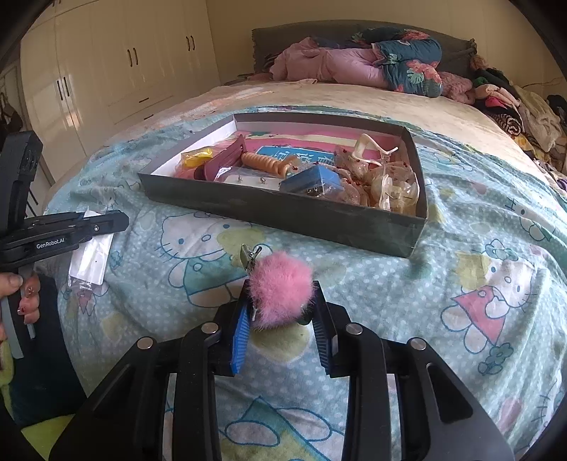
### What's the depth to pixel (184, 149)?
That's 285 mm.

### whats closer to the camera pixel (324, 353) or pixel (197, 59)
Pixel (324, 353) is the nearer one.

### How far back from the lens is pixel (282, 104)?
543 mm or so.

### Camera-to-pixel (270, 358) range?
Approximately 107 mm.

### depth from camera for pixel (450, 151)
I'd say 265 mm.

